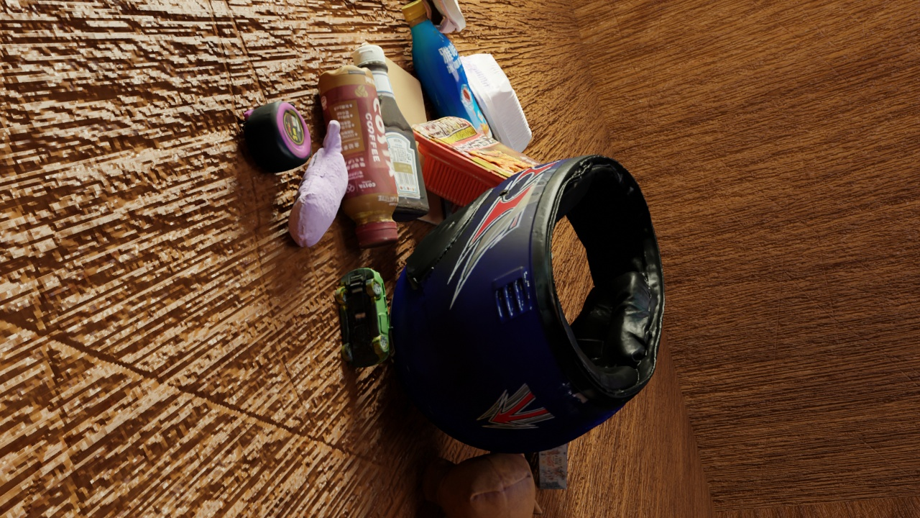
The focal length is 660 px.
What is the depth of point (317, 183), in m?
0.56
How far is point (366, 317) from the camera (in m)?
0.59
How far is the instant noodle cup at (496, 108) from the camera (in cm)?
104.4
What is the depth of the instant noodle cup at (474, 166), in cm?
84.2
